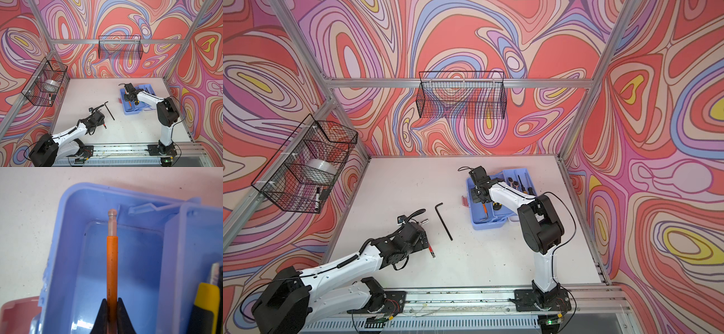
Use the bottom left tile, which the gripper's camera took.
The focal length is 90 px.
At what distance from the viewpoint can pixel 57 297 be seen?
95 mm

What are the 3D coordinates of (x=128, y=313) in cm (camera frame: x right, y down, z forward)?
(2.7, 9.4, 15.0)

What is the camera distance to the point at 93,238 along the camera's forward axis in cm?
15.5

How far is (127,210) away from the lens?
0.109m

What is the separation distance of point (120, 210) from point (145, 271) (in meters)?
0.100

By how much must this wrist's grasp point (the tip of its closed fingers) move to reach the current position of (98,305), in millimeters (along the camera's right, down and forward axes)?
(-18, 31, 53)

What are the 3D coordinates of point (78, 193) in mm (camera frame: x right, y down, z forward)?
(-32, -52, 90)

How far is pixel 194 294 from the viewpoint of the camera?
82 mm

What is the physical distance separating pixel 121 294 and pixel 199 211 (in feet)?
0.439

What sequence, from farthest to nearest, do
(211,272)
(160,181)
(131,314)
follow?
(160,181)
(131,314)
(211,272)

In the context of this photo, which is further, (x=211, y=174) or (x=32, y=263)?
(x=211, y=174)

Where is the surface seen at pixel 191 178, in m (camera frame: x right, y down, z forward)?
(0.148, -0.124, 0.174)

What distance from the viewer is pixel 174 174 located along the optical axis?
0.173 m

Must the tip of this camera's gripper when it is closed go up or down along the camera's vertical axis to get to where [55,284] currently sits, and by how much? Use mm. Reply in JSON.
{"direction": "up", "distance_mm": 20}

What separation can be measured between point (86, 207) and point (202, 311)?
14.1 centimetres

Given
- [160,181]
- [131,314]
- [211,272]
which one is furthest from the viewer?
[160,181]

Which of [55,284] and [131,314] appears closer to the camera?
[55,284]

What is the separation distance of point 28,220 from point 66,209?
0.387ft

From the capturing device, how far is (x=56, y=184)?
0.532 feet

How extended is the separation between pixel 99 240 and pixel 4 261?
0.515 ft

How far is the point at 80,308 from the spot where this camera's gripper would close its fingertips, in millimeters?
78

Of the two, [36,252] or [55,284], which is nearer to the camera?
[55,284]

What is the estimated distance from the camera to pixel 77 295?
0.148m

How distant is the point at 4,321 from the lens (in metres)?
0.075

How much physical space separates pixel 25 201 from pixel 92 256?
14.6cm

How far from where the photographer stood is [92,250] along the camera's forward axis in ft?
0.503

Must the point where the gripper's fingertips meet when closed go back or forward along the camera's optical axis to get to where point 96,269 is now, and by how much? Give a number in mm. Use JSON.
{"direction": "forward", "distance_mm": 57}
